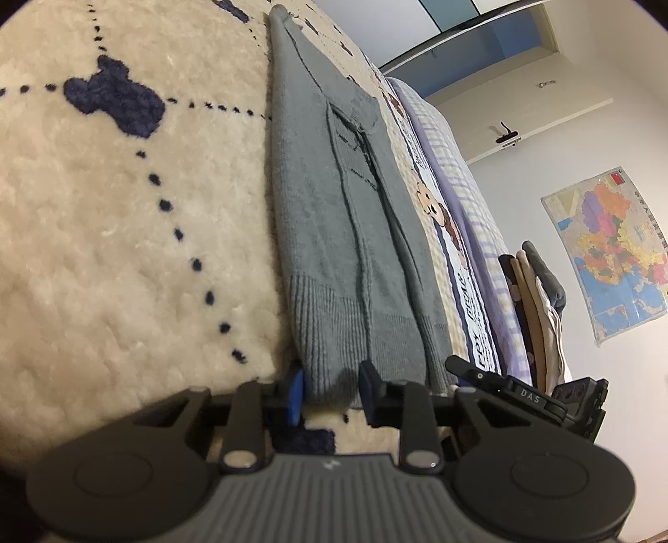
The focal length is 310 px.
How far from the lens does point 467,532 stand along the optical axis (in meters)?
0.04

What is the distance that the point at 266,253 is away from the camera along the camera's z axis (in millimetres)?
160

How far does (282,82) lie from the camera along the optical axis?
0.22 metres

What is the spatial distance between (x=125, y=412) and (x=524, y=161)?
7.924 feet

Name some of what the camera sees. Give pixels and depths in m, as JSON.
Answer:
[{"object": "grey knitted sweater", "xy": [334, 251], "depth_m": 0.197}, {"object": "fleece bear-print blanket", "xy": [125, 251], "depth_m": 0.094}]

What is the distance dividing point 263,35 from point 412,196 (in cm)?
34.6

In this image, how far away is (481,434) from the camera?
6.6 cm

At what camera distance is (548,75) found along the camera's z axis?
1.58 m

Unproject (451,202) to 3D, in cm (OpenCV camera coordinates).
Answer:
(34.5, -26.3, 82.8)

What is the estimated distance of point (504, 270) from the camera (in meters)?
0.71

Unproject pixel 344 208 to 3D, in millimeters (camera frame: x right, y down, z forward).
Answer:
(10, -64, 229)

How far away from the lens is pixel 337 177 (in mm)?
244

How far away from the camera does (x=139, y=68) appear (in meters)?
0.12

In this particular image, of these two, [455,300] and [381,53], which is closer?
[455,300]

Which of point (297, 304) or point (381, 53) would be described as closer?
point (297, 304)

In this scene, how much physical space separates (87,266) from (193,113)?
11.4 centimetres

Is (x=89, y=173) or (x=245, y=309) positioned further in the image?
(x=245, y=309)

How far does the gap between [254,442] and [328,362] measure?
0.09 m
